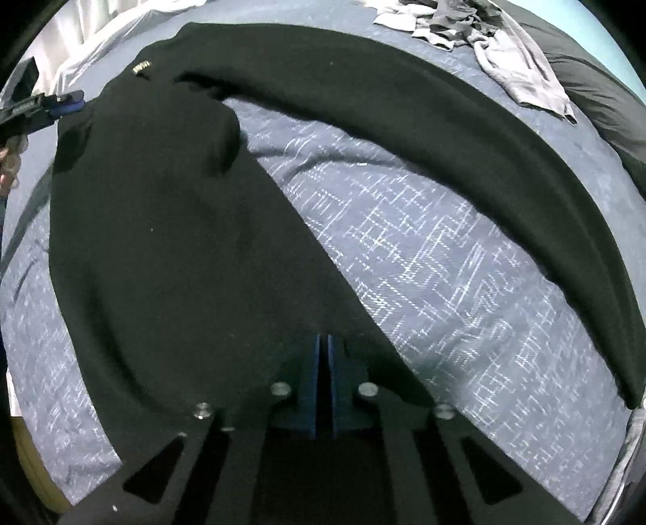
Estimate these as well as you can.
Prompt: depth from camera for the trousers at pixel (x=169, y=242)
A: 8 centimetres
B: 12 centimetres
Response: B

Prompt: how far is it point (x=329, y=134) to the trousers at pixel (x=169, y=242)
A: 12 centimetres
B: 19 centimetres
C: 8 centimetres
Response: A

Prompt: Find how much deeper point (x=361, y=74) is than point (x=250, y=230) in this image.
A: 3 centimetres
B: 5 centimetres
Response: A

